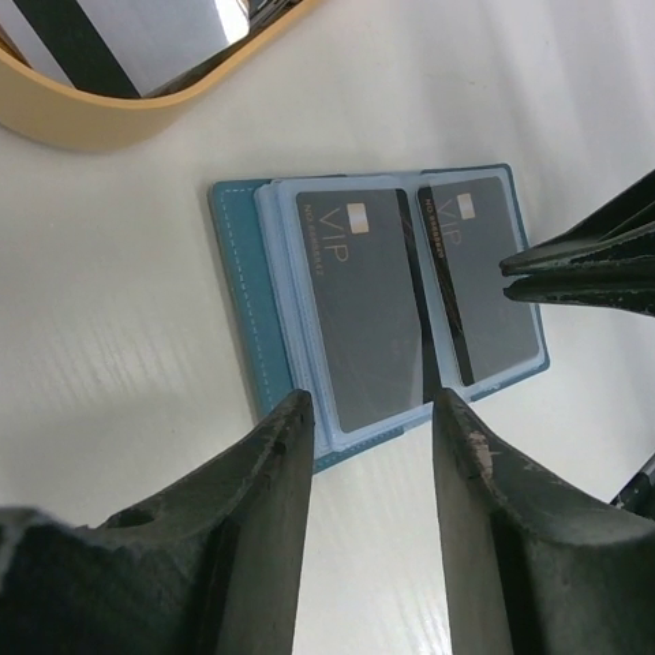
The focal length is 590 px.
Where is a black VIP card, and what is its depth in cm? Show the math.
Position in the image: (468, 219)
Opposite edges: (459, 183), (504, 370)
Span in the image = sqrt((504 - 459)^2 + (370 - 183)^2) = 192 px
Actual span ≈ 8.6 cm
Distance from the camera = focal length * actual span / span in the image = 590 * 8.6 / 192 = 26.4 cm
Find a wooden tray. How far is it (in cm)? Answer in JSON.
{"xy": [74, 119], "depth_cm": 14.4}
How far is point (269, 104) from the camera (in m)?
0.215
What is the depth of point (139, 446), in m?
0.176
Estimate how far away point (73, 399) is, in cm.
16.6
